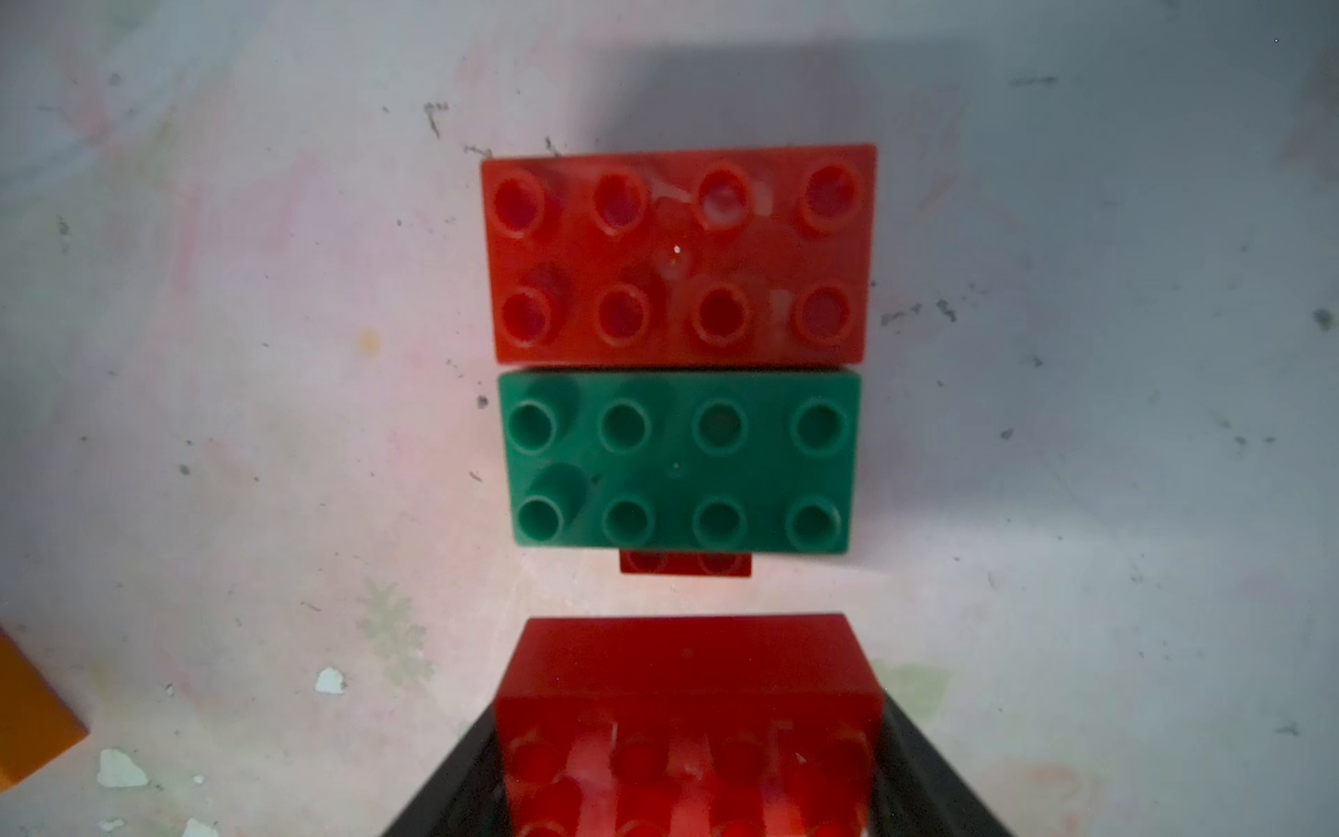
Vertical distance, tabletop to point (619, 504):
4.3 centimetres
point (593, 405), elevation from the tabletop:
4.2 centimetres
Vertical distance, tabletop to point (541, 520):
4.2 centimetres
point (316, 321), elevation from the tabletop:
0.0 centimetres
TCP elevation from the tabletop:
4.0 centimetres
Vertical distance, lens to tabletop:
11.9 centimetres
